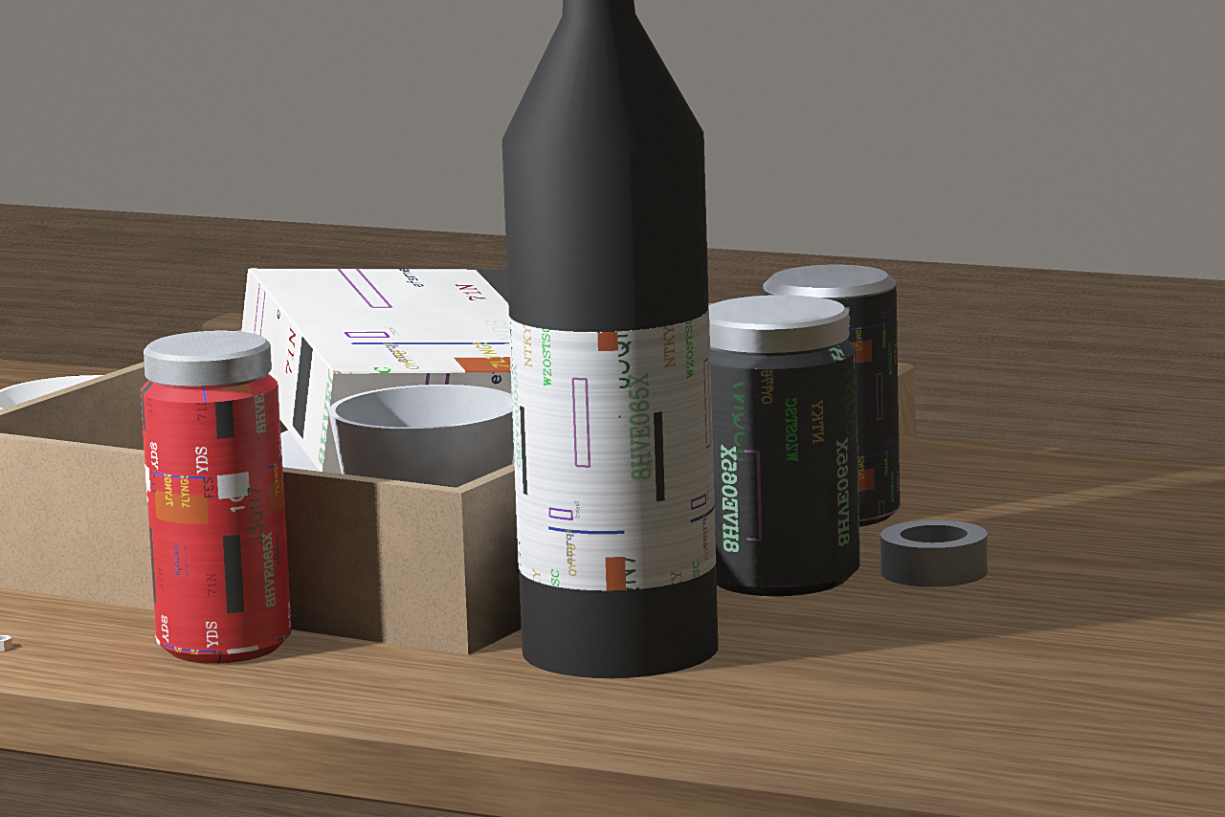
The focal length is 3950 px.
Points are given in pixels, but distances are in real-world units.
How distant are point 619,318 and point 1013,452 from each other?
18.17 inches

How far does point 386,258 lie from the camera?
274.15 inches

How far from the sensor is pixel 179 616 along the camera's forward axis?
1762 mm

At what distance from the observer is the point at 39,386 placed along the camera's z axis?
2.178 meters

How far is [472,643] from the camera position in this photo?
1.770 m

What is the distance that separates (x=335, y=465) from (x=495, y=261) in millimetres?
4986

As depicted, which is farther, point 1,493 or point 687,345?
point 1,493

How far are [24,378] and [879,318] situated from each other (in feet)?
2.086

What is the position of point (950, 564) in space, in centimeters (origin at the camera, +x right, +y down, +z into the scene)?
(15.8, 7.3, 184.9)

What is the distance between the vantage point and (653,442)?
1.705 m

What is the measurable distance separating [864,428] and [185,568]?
1.222 ft

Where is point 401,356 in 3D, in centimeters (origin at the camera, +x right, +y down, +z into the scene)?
(-10.4, -2.6, 194.2)

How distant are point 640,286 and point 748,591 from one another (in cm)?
21.5

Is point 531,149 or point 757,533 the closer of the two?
point 531,149

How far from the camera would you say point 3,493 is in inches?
74.39

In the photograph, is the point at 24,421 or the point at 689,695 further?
the point at 24,421

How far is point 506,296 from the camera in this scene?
80.72 inches

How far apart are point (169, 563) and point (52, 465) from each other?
137 millimetres

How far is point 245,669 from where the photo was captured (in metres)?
1.758

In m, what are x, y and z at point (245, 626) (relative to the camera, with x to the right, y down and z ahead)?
(-0.164, 0.097, 1.761)

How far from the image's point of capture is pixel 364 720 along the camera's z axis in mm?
1679
